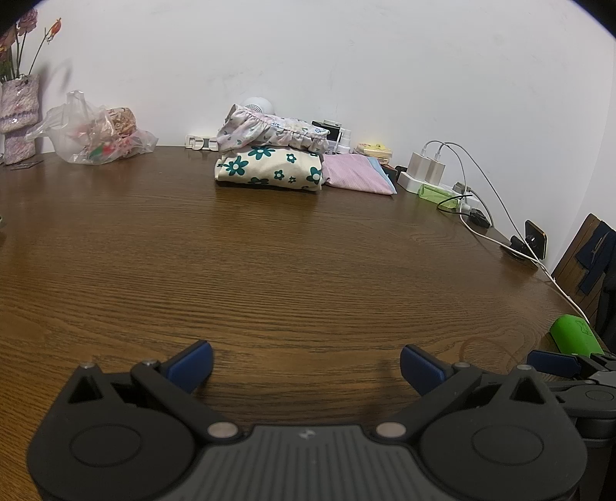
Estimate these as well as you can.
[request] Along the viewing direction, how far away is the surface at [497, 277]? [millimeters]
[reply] 337 mm or so.
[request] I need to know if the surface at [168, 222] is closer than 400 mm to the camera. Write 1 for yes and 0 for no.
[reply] 1
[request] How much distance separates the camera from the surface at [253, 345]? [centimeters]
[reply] 17.1 cm or so.
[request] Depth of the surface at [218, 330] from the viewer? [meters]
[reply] It's about 0.174 m away.
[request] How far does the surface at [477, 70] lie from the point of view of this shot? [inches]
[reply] Around 19.8 in.
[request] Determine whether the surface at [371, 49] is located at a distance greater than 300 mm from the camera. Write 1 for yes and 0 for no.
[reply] 1
